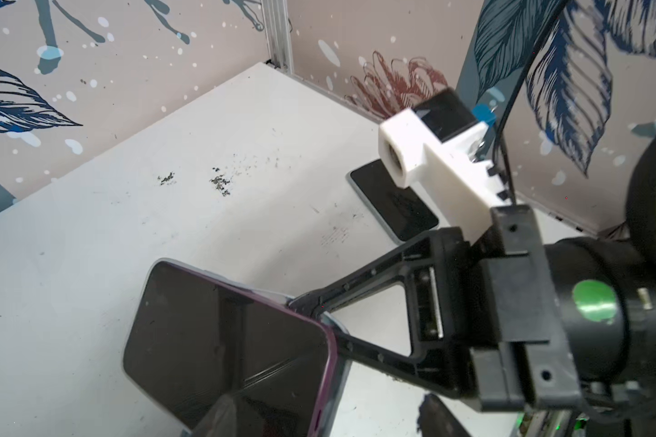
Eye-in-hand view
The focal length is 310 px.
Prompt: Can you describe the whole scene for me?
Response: A black gripper with a white attachment comes in from the right over a white tabletop, its fingers at the edge of a dark-screened device with a purplish rim. A second dark-screened device lies behind it, and there are small dark specks scattered on the surface. The walls around the corner are pinkish beige with blue leaves, a reddish flower and pale spots.

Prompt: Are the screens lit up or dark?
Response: They are dark.

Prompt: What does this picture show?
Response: A black robotic gripper is reaching toward a phone-like device on a white surface, with another dark-screened device lying further back.

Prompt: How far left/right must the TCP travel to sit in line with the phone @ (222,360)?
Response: Left by 52 mm

